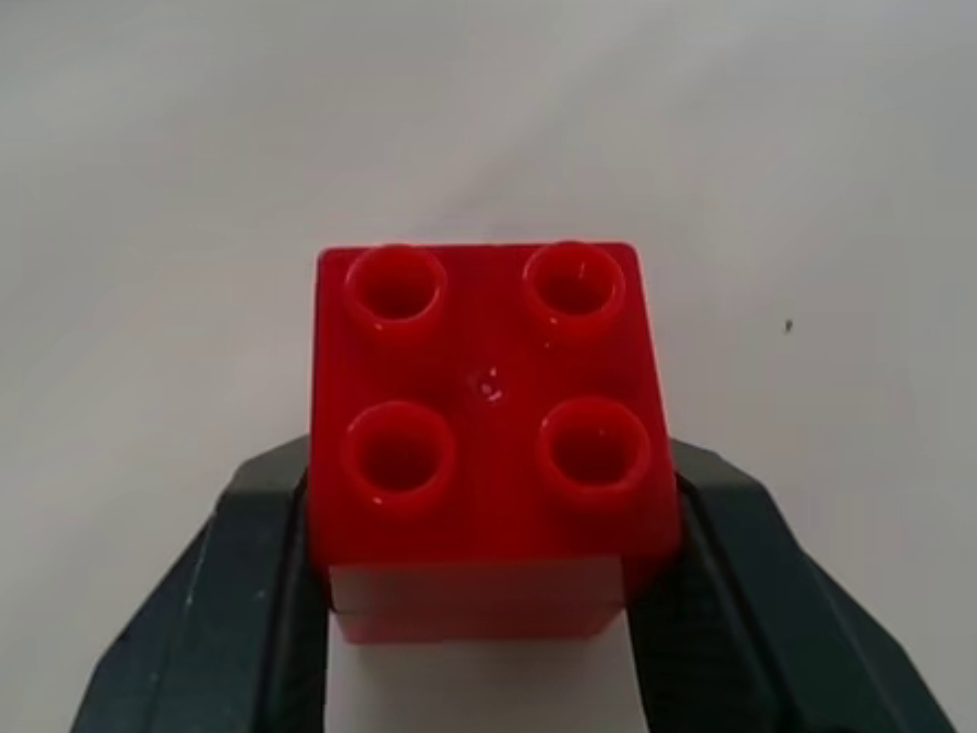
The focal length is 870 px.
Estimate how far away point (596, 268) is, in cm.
8.1
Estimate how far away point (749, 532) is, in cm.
6.9
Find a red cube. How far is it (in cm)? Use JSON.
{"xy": [495, 488], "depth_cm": 7.2}
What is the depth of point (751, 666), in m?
0.061
